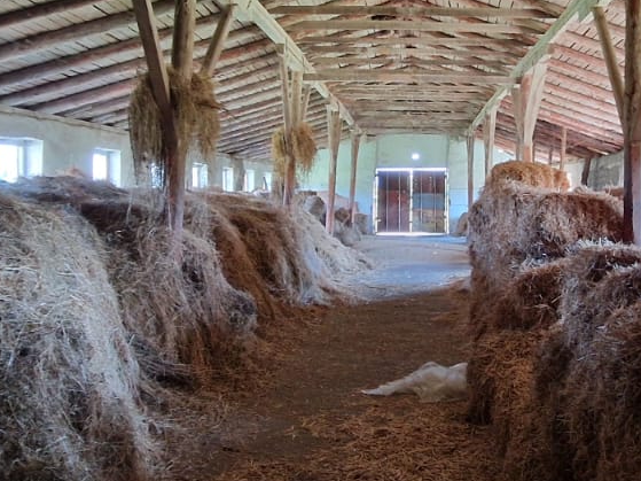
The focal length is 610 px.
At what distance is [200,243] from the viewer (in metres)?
5.48

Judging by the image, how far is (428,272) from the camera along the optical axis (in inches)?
409

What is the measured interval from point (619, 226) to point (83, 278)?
13.5ft

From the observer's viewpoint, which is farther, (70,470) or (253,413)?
(253,413)

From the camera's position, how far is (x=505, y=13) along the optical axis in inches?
267

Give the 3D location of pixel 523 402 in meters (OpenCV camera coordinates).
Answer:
(1.01, 0.77, 2.91)

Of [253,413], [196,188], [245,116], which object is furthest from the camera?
[245,116]

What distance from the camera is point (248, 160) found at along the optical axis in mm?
22706

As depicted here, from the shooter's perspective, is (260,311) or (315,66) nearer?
(260,311)

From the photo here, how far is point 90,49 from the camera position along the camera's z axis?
27.4ft

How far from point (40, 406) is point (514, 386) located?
2103mm

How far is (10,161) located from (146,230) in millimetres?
6727

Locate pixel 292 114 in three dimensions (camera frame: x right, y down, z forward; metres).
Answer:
(-0.30, -1.96, 9.45)

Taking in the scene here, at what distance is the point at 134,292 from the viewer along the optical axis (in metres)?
4.45

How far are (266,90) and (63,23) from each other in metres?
6.15

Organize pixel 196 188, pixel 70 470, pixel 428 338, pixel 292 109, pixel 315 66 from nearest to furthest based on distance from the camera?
pixel 70 470 < pixel 428 338 < pixel 196 188 < pixel 292 109 < pixel 315 66

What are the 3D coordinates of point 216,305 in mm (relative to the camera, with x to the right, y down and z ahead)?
(-754, 496, 5284)

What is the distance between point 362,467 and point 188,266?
8.64ft

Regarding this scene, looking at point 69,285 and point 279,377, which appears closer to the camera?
point 69,285

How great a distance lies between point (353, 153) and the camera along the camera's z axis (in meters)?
16.0

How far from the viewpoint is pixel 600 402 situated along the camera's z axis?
2.03 meters

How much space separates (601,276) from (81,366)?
2.46 meters

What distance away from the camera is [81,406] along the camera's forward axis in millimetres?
3041
